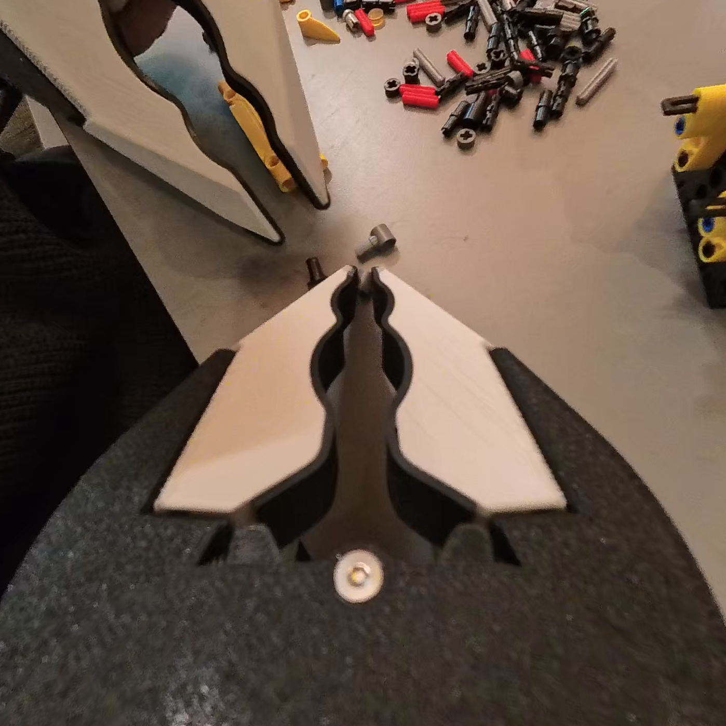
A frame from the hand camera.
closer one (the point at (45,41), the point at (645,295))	the point at (45,41)
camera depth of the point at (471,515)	68 mm
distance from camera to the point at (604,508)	67 mm
